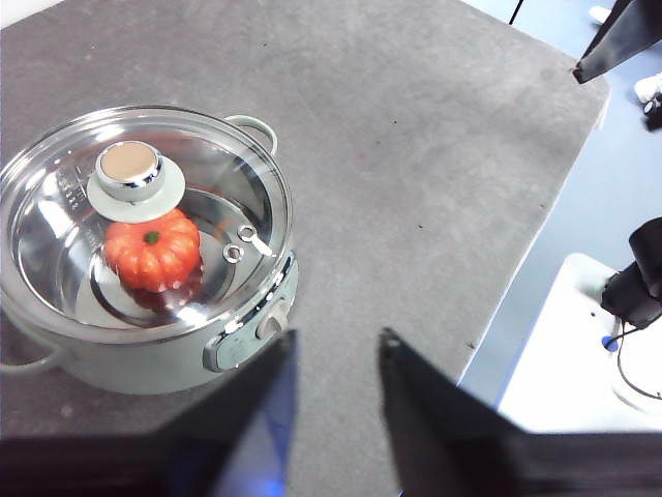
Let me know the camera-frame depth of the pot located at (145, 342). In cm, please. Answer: 34 centimetres
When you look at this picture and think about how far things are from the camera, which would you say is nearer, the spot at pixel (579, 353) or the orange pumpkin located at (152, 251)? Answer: the orange pumpkin located at (152, 251)
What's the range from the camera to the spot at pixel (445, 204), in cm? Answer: 62 centimetres
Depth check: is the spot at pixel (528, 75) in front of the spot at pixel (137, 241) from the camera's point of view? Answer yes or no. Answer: no
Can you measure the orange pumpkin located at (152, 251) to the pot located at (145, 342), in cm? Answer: 10 centimetres
